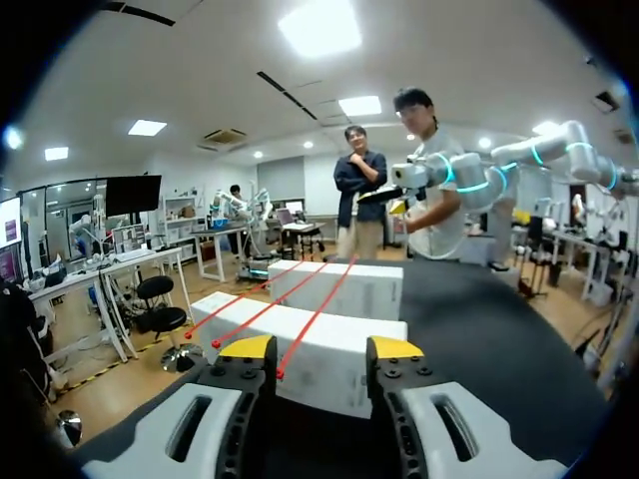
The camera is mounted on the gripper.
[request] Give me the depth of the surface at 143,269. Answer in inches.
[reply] About 132.9 inches from the camera.
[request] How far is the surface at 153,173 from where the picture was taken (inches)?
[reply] I'd say 127.4 inches.
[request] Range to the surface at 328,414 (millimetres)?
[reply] Maybe 196 millimetres.
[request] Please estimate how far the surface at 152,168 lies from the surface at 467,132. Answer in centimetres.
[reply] Looks like 667.2 centimetres.
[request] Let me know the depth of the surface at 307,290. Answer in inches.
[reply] Maybe 16.7 inches.
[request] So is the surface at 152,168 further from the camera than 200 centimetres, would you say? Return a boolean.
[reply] true
